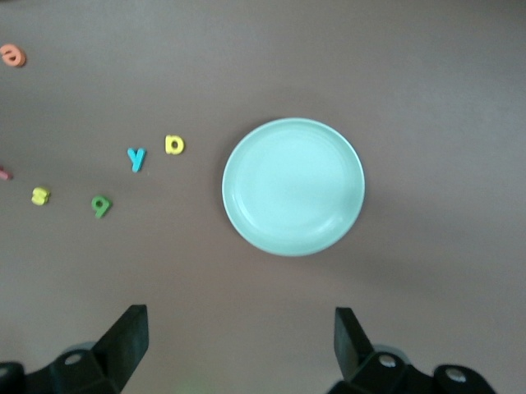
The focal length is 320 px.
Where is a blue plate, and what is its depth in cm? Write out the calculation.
Location: (294, 182)
Endpoints: (223, 187), (364, 187)
Span in the image = 364 - 223 = 141 px
Physical span ~ 19.7 cm
Distance = focal length * physical span / span in the image = 320 * 19.7 / 141 = 44.7 cm
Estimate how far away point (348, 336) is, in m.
0.123
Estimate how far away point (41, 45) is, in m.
0.421
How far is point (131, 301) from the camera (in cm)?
53.3
